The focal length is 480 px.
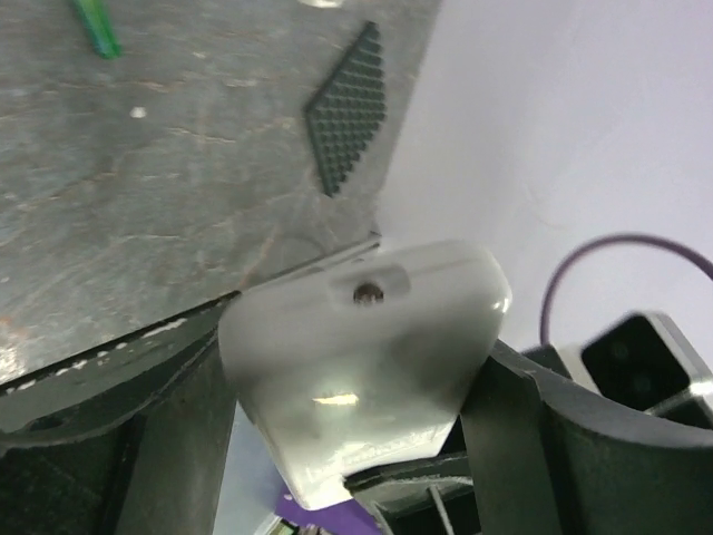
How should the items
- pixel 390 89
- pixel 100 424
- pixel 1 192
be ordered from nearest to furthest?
pixel 100 424 → pixel 1 192 → pixel 390 89

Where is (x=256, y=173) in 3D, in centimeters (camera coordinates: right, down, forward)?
(-8.2, -7.8, 39.5)

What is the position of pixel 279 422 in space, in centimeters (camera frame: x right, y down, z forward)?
(-1.7, 3.4, 10.3)

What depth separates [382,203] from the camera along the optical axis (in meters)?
0.784

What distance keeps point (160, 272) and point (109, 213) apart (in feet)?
0.234

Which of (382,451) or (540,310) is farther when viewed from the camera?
(540,310)

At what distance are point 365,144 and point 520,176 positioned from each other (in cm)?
26.4

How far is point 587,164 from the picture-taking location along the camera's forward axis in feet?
2.142

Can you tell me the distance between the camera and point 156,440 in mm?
83

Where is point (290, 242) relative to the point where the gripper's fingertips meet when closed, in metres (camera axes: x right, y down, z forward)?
(-0.067, -0.046, 0.355)

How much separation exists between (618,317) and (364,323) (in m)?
0.699

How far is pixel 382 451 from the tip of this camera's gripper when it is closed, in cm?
3.7

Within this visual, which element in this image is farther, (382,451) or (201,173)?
(201,173)

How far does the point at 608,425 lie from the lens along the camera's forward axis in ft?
0.234

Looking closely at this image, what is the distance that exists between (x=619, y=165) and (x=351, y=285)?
26.23 inches

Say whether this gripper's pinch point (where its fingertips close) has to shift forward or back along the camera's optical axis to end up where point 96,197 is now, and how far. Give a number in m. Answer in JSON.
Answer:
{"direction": "forward", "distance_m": 0.114}

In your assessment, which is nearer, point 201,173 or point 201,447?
point 201,447

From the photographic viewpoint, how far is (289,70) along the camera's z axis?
37.9 centimetres

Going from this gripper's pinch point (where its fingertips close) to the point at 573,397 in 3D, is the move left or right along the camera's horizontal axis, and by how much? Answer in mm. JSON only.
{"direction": "right", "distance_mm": 43}

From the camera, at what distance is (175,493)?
0.091m

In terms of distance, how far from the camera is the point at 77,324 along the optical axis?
285 mm

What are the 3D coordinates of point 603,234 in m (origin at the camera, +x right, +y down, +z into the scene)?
(0.342, -0.046, 0.663)

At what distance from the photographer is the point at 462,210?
2.401 feet

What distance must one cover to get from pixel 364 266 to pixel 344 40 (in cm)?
40.5

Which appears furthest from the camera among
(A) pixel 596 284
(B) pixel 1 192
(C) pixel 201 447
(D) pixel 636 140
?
(A) pixel 596 284

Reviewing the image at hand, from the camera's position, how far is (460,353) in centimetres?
10.3

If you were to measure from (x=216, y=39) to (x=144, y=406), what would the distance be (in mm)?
276
